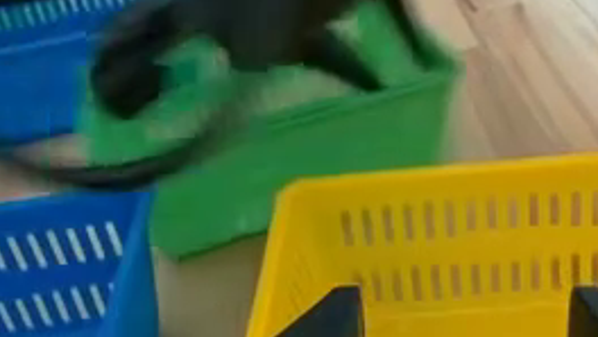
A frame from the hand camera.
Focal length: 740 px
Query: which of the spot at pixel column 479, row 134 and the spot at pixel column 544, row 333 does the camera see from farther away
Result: The spot at pixel column 479, row 134.
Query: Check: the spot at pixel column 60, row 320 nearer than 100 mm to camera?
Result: No.
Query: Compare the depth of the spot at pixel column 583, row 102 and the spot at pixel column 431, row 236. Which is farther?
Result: The spot at pixel column 583, row 102.
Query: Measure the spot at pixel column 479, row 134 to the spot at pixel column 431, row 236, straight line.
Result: Roughly 118 mm.
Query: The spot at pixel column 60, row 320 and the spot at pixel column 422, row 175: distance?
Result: Roughly 146 mm.
